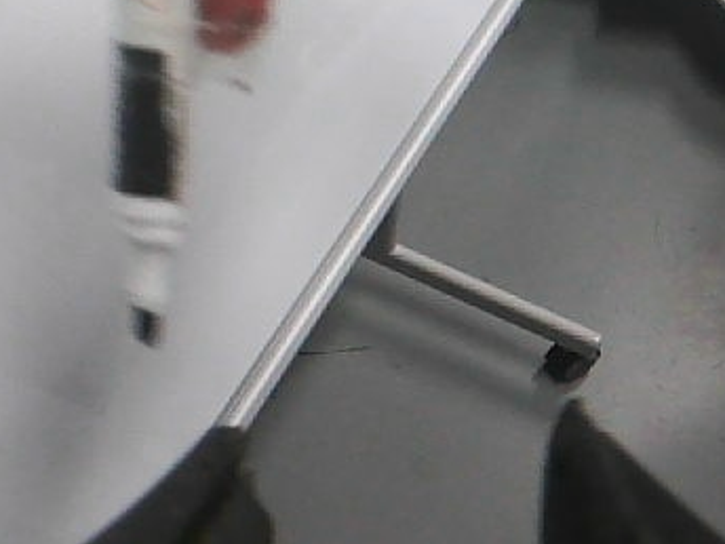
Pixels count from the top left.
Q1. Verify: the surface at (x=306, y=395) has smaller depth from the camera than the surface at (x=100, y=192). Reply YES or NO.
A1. NO

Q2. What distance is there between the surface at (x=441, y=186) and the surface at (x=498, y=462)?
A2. approx. 40.3 centimeters

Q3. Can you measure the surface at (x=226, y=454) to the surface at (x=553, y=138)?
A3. approx. 137.0 centimeters

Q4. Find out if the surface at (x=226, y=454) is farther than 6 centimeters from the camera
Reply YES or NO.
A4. YES

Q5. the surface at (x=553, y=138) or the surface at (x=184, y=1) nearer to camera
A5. the surface at (x=184, y=1)

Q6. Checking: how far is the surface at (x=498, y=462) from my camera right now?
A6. approx. 114.2 centimeters

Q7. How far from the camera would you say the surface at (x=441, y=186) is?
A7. approx. 137.5 centimeters

